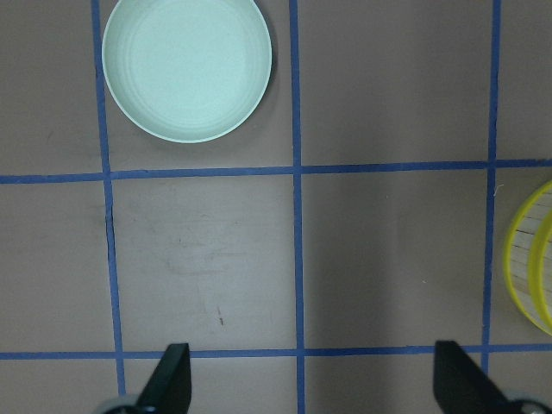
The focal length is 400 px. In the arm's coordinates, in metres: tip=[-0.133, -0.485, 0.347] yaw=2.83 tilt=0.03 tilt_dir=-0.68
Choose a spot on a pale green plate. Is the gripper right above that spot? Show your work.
Pale green plate: at (186, 62)
Going straight down, the gripper lands at: (296, 227)
Offset right in the image ≈ -0.131 m
Offset up in the image ≈ 0.206 m
Image right, in the arm's axes = (cos(yaw), sin(yaw)) = (cos(2.83), sin(2.83)) = (-0.952, 0.307)
Image up, in the arm's axes = (-sin(yaw), cos(yaw)) = (-0.307, -0.952)
Move = offset right * image right + offset up * image up = -0.131 * (-0.952, 0.307) + 0.206 * (-0.307, -0.952) = (0.061, -0.236) m
Target = tip + move = (-0.133, -0.485) + (0.061, -0.236) = (-0.072, -0.721) m
Distance to move = sqrt(0.061^2 + (-0.236)^2) = 0.244 m
Lined up (within 0.02 m)? 0.244 >= 0.02, so no
